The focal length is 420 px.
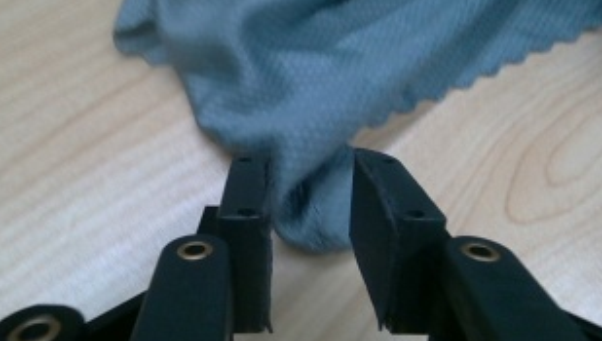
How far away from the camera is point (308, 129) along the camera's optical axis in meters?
0.13

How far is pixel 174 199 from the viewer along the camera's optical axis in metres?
0.14

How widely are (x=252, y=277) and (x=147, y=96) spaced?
0.11m

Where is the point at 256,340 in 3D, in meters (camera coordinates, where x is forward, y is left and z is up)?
(0.123, 0.013, -0.049)

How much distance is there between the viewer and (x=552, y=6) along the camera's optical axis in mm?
189

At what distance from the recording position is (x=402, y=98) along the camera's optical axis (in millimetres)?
162

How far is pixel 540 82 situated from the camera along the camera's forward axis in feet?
0.56

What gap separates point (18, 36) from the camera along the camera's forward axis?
0.17 metres

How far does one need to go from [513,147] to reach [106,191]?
14.4 centimetres

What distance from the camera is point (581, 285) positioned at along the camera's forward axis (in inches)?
5.35

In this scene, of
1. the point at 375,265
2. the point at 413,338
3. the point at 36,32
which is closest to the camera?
the point at 375,265

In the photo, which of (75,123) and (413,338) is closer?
(413,338)

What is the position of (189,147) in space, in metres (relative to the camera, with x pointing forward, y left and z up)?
(0.149, 0.040, 0.008)

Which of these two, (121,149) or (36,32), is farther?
(36,32)

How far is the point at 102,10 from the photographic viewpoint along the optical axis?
0.18 metres

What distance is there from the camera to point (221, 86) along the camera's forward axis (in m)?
0.15

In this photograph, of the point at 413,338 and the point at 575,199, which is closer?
the point at 413,338

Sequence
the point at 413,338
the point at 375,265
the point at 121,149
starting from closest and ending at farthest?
the point at 375,265
the point at 413,338
the point at 121,149

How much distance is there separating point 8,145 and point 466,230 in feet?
0.53

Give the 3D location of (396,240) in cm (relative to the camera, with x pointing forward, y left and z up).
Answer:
(7.6, -1.7, -1.2)

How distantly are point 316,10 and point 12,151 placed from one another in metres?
0.13

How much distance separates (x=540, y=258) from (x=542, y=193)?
2.3 centimetres

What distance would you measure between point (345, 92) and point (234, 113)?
40mm
